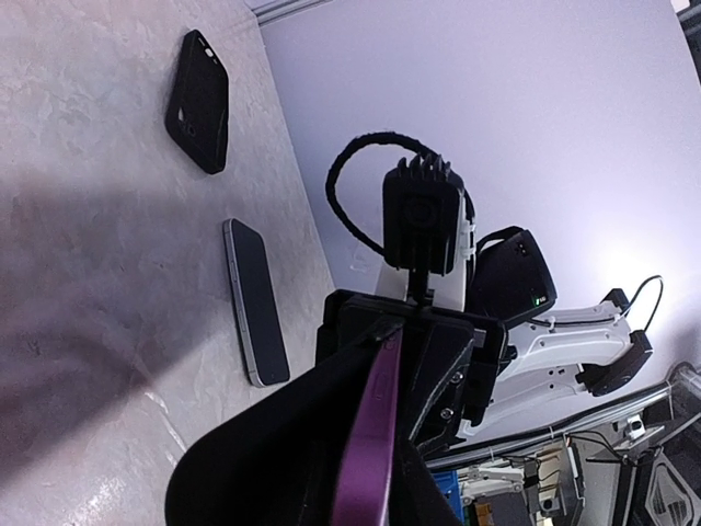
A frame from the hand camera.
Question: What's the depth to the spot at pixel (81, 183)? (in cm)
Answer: About 16.4 cm from the camera.

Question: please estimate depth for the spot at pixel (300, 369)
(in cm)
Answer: 40.8 cm, roughly.

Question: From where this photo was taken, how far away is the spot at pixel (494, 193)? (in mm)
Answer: Roughly 680 mm.

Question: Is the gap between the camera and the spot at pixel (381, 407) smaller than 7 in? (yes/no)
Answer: Yes.

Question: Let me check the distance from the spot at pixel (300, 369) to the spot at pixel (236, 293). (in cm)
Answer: About 14.4 cm, straight-line.

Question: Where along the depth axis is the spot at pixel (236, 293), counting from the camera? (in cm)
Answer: Approximately 30.3 cm.

